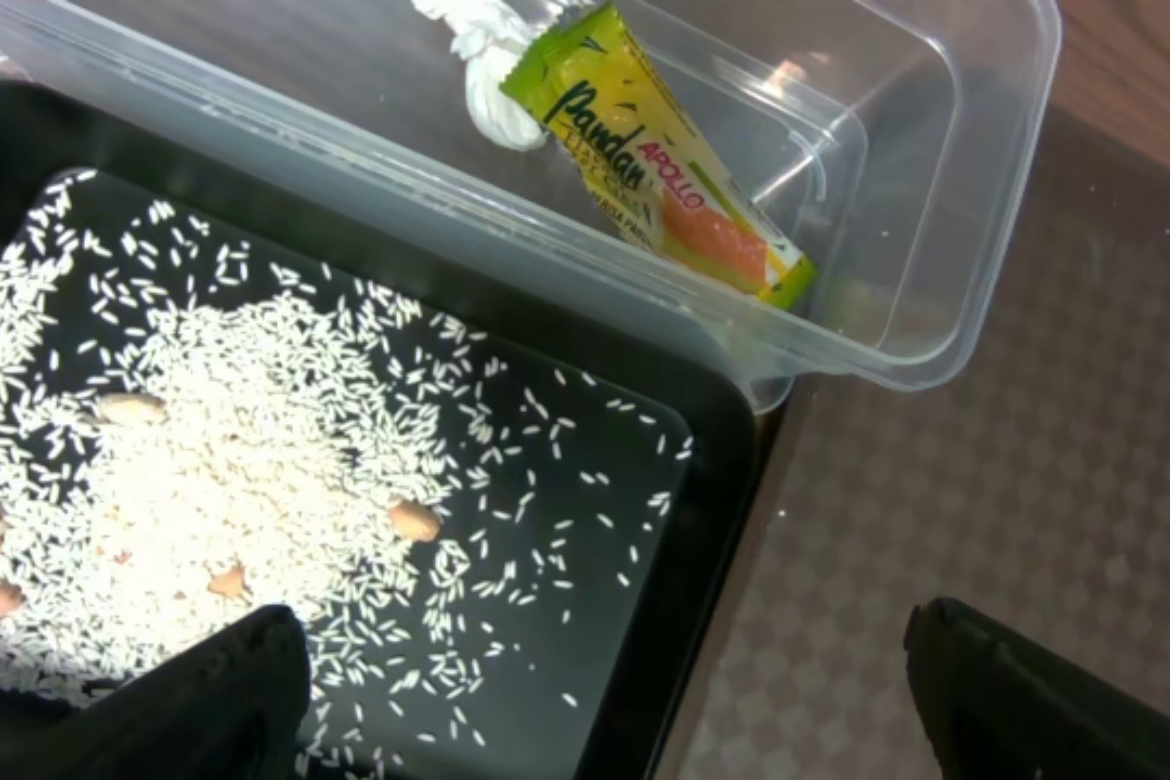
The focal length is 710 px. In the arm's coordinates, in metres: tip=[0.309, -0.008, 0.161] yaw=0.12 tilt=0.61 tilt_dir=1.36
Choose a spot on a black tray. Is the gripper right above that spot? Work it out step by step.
Black tray: at (7, 133)
Going straight down, the gripper lands at: (497, 534)
Offset right in the picture ~ -0.157 m
Offset up in the picture ~ 0.126 m
Picture right, in the arm's axes = (cos(yaw), sin(yaw)) = (cos(0.12), sin(0.12)) = (0.993, 0.120)
Picture up, in the arm's axes = (-sin(yaw), cos(yaw)) = (-0.120, 0.993)
Move = offset right * picture right + offset up * picture up = -0.157 * (0.993, 0.120) + 0.126 * (-0.120, 0.993) = (-0.171, 0.106) m
Goal = tip + move = (0.309, -0.008) + (-0.171, 0.106) = (0.138, 0.098) m
Distance to move = sqrt((-0.171)**2 + 0.106**2) = 0.201 m
Lined up (within 0.02 m)? 0.201 >= 0.02, so no
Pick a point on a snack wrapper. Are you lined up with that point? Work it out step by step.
Snack wrapper: at (586, 85)
Going straight down, the gripper lands at: (497, 534)
Offset right in the picture ~ 0.021 m
Offset up in the picture ~ 0.148 m
Picture right, in the arm's axes = (cos(yaw), sin(yaw)) = (cos(0.12), sin(0.12)) = (0.993, 0.120)
Picture up, in the arm's axes = (-sin(yaw), cos(yaw)) = (-0.120, 0.993)
Move = offset right * picture right + offset up * picture up = 0.021 * (0.993, 0.120) + 0.148 * (-0.120, 0.993) = (0.003, 0.149) m
Goal = tip + move = (0.309, -0.008) + (0.003, 0.149) = (0.312, 0.141) m
Distance to move = sqrt(0.003**2 + 0.149**2) = 0.149 m
Lined up (within 0.02 m)? 0.149 >= 0.02, so no
